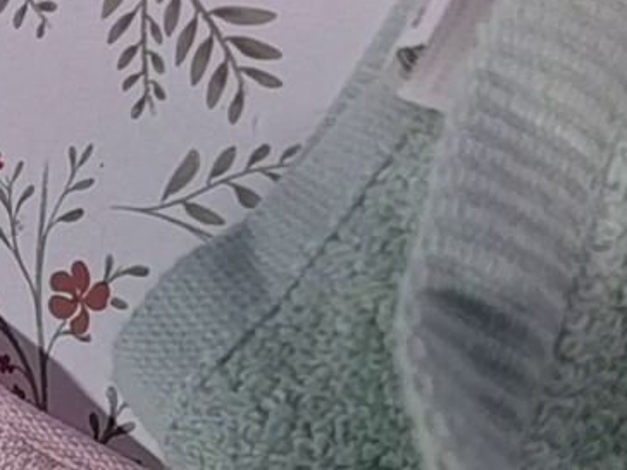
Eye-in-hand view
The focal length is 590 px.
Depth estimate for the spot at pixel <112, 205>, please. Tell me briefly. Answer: About 9.8 centimetres from the camera.
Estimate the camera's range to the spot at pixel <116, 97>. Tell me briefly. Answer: Approximately 9.8 centimetres.
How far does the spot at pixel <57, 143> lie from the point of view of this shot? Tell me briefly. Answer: Estimated at 10.1 centimetres.
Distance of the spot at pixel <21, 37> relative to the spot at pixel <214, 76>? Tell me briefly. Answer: That's roughly 4.4 centimetres.
